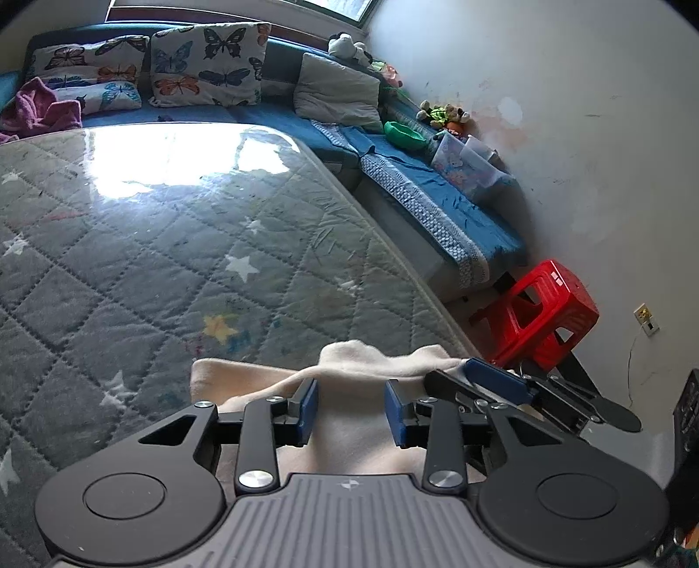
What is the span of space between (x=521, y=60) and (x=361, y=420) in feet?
7.230

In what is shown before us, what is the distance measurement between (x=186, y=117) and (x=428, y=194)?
1.134 meters

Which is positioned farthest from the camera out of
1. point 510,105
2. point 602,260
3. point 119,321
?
point 510,105

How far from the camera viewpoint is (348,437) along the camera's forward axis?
0.492ft

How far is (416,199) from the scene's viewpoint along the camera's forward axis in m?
1.355

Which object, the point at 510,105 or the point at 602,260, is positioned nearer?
the point at 602,260

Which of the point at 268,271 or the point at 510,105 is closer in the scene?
the point at 268,271

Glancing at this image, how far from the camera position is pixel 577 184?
4.438 feet

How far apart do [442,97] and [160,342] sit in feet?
7.582

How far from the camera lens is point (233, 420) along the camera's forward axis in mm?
93

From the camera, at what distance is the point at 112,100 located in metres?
0.831

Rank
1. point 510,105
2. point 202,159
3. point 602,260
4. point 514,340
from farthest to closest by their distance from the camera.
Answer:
1. point 510,105
2. point 602,260
3. point 514,340
4. point 202,159

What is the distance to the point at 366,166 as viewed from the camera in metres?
1.469

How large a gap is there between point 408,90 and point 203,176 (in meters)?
2.315

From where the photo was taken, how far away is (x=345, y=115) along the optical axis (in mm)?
1647

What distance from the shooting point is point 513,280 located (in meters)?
1.687

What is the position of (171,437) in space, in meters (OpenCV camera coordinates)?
(-0.053, 0.038, 0.081)

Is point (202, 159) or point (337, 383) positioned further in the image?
point (202, 159)

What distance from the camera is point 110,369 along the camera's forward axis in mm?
141

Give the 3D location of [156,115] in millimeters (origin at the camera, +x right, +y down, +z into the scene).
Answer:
(-800, -791, 985)

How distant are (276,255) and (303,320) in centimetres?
6.8

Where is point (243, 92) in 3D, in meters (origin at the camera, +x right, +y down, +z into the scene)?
(-0.545, -1.095, 1.324)

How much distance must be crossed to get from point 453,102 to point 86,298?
2.269 meters
